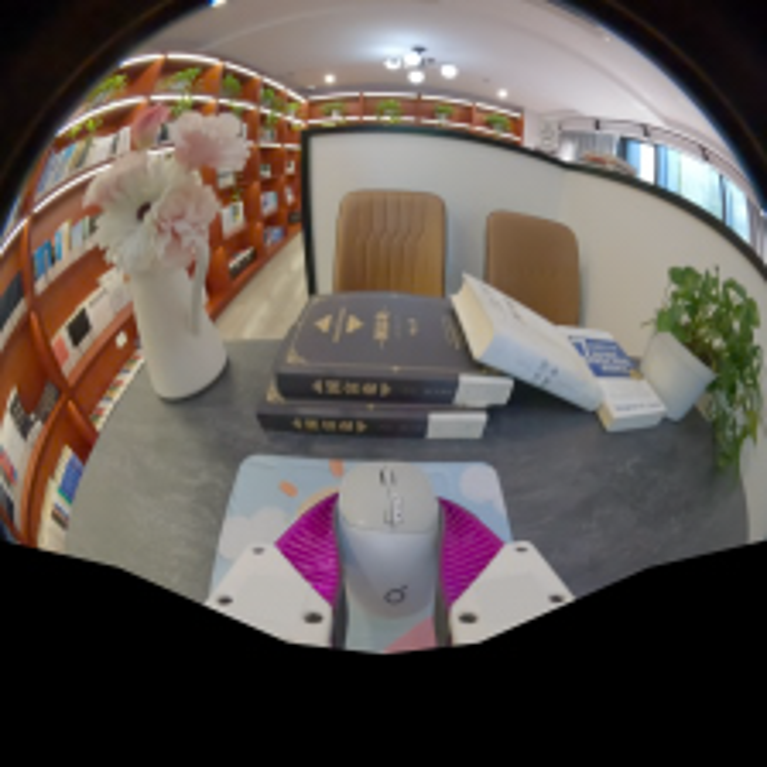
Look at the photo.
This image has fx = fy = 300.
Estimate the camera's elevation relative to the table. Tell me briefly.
The camera is at 24.8 centimeters.
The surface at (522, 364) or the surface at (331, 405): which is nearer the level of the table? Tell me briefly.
It's the surface at (331, 405).
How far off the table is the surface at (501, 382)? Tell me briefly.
Its height is 6.0 centimeters.
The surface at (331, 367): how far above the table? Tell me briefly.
Its height is 6.7 centimeters.
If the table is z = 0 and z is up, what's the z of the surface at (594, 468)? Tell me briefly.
Its height is 0.0 centimeters.
